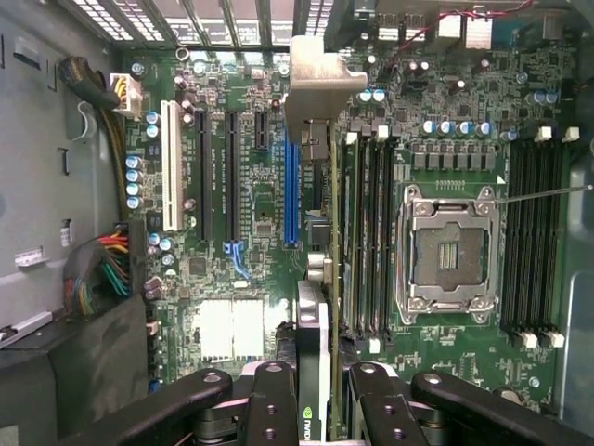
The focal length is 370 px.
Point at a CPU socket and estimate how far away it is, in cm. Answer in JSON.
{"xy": [448, 236], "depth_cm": 26.6}
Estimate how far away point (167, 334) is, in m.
0.266
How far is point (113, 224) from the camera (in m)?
0.234
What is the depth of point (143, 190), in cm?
25.4
